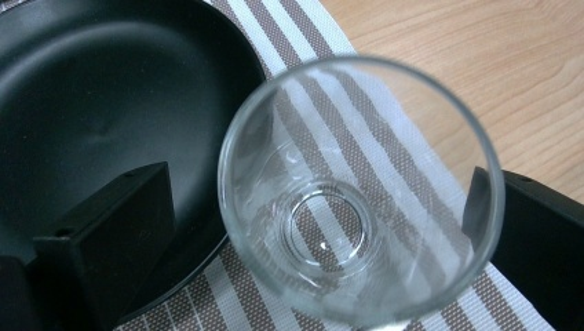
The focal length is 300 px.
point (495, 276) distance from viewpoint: 16.0 cm
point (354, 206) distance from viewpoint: 16.5 cm
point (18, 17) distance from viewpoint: 19.0 cm
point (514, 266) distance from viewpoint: 7.5 cm
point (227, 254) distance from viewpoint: 16.8 cm
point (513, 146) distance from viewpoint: 18.2 cm
